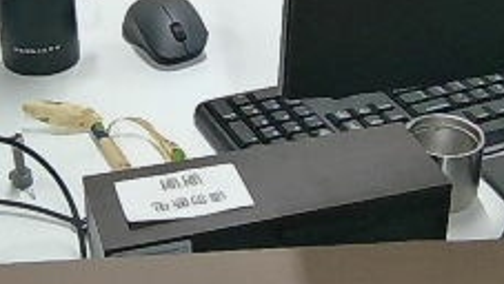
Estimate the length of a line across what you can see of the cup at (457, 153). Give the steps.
Actual span ~ 6.3 cm
Endpoints: (436, 114), (477, 190)
Span in the image = sqrt((477 - 436)**2 + (190 - 114)**2) = 86 px
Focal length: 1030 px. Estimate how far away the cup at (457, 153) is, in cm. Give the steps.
Distance = focal length * actual span / span in the image = 1030 * 6.3 / 86 = 75.5 cm
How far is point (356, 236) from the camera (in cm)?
65.4
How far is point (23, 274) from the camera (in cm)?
52.8
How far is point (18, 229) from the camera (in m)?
0.730
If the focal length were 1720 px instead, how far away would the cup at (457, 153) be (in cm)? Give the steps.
Distance = focal length * actual span / span in the image = 1720 * 6.3 / 86 = 126.0 cm
